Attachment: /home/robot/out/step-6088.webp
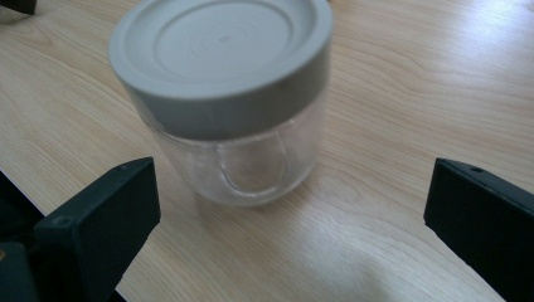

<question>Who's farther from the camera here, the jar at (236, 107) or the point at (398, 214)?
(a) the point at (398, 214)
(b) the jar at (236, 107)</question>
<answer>(a) the point at (398, 214)</answer>
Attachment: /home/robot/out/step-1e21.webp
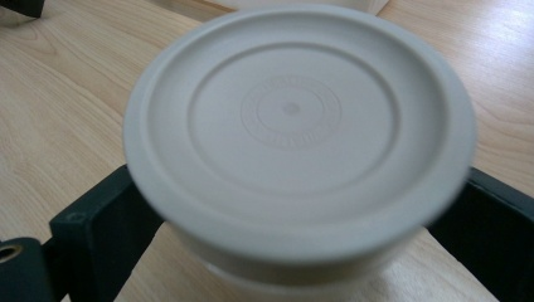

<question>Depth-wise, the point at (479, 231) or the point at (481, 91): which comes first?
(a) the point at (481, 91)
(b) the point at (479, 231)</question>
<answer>(b) the point at (479, 231)</answer>
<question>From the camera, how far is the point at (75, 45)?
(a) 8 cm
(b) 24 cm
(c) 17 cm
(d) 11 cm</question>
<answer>(b) 24 cm</answer>
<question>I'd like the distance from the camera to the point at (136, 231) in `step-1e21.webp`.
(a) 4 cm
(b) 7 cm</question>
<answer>(b) 7 cm</answer>
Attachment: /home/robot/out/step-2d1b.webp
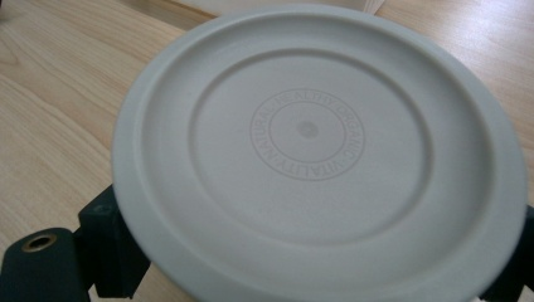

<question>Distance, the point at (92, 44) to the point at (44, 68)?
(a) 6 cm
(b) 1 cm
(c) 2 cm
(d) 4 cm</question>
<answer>(d) 4 cm</answer>
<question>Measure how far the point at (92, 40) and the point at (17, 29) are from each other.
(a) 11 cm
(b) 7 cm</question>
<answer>(b) 7 cm</answer>
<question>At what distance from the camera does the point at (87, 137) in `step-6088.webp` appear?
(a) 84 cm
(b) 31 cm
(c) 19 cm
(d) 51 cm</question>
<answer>(c) 19 cm</answer>
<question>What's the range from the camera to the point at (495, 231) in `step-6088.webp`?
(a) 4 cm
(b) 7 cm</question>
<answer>(b) 7 cm</answer>
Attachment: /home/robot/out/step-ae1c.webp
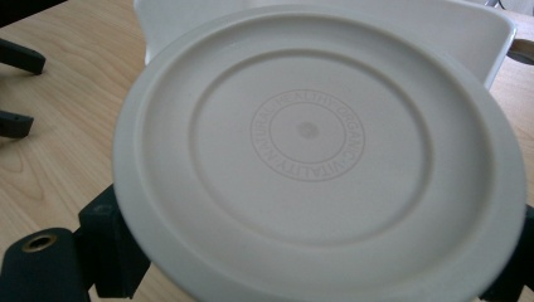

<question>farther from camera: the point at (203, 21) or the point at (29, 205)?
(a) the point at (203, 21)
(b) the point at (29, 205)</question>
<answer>(a) the point at (203, 21)</answer>
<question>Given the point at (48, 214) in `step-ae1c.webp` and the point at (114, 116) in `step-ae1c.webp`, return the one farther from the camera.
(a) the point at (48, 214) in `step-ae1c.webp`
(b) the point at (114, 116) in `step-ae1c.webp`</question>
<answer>(b) the point at (114, 116) in `step-ae1c.webp`</answer>
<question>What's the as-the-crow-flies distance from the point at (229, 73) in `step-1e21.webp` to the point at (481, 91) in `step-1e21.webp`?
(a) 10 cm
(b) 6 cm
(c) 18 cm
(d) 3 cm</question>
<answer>(c) 18 cm</answer>
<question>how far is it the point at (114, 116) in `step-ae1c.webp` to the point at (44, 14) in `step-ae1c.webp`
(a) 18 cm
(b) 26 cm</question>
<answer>(b) 26 cm</answer>
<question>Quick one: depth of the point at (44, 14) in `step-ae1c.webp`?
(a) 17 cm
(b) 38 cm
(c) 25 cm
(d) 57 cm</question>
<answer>(b) 38 cm</answer>
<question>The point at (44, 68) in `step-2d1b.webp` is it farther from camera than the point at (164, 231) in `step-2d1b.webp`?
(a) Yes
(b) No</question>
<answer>(a) Yes</answer>
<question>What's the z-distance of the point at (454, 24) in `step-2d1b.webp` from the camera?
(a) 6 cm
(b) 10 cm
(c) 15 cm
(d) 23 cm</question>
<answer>(d) 23 cm</answer>
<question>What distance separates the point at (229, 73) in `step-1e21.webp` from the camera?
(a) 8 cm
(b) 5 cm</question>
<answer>(a) 8 cm</answer>
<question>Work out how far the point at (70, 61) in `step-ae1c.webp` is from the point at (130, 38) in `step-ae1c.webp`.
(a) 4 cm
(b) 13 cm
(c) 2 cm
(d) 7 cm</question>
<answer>(d) 7 cm</answer>
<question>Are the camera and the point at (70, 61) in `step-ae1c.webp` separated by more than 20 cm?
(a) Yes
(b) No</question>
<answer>(a) Yes</answer>
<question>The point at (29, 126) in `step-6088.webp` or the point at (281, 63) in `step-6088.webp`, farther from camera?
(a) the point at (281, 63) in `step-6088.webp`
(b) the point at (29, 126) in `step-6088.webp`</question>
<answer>(b) the point at (29, 126) in `step-6088.webp`</answer>
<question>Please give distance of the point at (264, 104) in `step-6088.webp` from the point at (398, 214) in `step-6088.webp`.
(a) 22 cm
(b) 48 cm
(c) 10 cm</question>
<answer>(c) 10 cm</answer>
